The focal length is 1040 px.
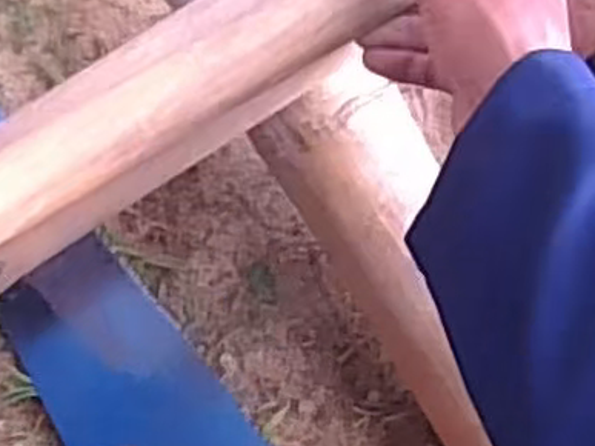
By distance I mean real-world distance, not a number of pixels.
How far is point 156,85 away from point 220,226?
257mm

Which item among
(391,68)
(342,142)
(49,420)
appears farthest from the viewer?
(49,420)

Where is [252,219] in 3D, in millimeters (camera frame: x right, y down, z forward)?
(-31, -2, 717)

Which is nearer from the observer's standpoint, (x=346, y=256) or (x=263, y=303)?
(x=346, y=256)

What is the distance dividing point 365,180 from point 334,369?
0.170m

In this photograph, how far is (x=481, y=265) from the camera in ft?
1.390

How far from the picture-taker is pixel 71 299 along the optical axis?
68.3 cm

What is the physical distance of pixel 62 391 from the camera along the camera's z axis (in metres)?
0.671

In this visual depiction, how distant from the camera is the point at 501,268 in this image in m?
0.412

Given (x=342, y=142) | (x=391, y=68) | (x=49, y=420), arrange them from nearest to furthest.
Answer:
1. (x=391, y=68)
2. (x=342, y=142)
3. (x=49, y=420)

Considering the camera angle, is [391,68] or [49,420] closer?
[391,68]

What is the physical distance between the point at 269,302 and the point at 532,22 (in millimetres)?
339

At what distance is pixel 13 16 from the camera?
69.7 cm

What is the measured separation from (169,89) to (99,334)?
0.879ft

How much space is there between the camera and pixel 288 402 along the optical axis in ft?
2.345

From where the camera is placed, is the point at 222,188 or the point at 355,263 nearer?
the point at 355,263

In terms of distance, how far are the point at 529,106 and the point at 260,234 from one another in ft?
1.097

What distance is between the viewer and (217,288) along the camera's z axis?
70.8cm

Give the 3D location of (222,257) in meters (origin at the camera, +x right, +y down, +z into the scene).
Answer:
(-0.052, 0.024, 0.710)

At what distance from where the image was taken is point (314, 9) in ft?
1.586

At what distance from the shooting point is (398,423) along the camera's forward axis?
2.365 feet

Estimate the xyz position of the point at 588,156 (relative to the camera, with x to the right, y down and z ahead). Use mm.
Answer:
(109, -25, 397)

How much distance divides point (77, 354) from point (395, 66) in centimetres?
29.9
